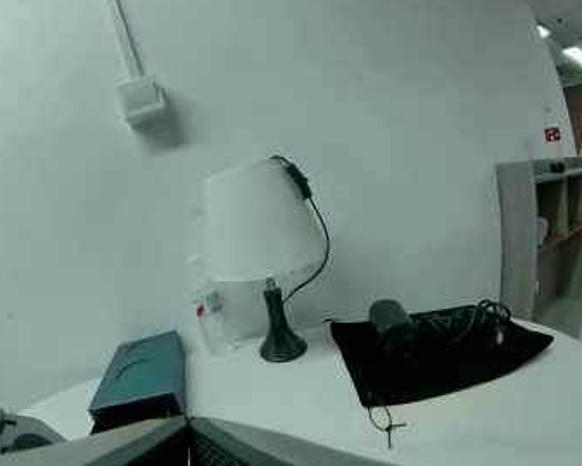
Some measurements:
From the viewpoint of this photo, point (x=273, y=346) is 49.5cm away.
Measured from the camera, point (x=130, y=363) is 39.3cm away.
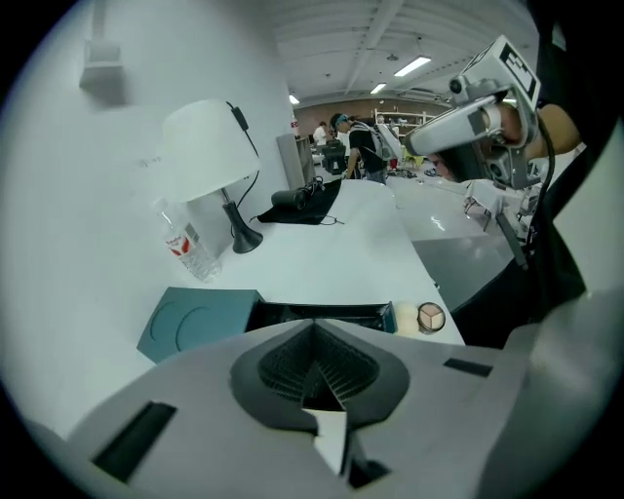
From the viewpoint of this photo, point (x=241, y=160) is 24.1cm away.
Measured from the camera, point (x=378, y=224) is 38.9cm away.
